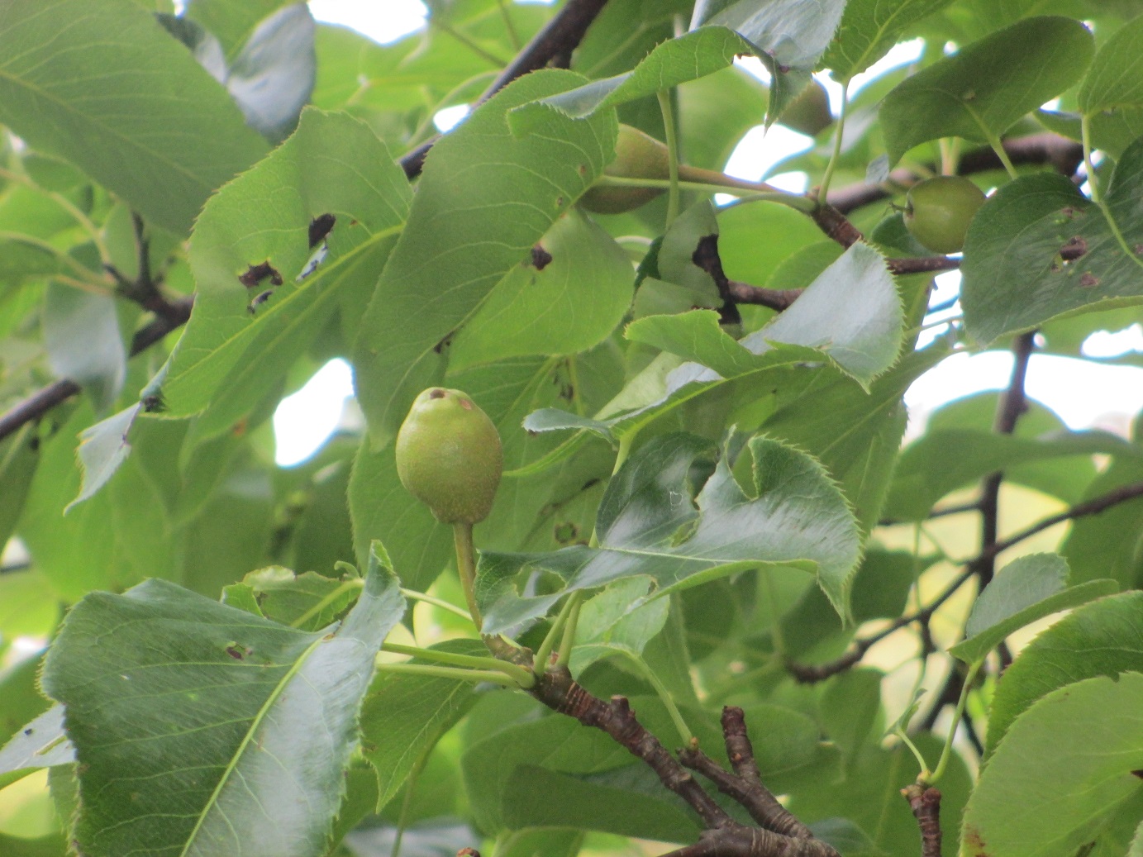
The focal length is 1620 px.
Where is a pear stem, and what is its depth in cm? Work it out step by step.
Location: (466, 567)
Edge pixels: (459, 521), (477, 630)
Span in pixels = √((477 − 459)² + (630 − 521)²) = 110 px
Physical span ≈ 2.4 cm
Depth = focal length × physical span / span in pixels = 1620 × 2.4 / 110 = 35.3 cm
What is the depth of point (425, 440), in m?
0.33
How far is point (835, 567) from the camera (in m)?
0.27
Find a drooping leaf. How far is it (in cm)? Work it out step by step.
Location: (692, 531)
Edge pixels: (480, 573), (844, 501)
Span in pixels = √((844 − 480)² + (573 − 501)²) = 371 px
Physical span ≈ 6.8 cm
Depth = focal length × physical span / span in pixels = 1620 × 6.8 / 371 = 29.7 cm
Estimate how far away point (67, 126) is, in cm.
45.5
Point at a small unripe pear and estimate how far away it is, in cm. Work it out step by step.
Location: (450, 456)
Edge pixels: (431, 388), (469, 522)
Span in pixels = √((469 − 431)² + (522 − 388)²) = 139 px
Physical span ≈ 2.9 cm
Depth = focal length × physical span / span in pixels = 1620 × 2.9 / 139 = 33.8 cm
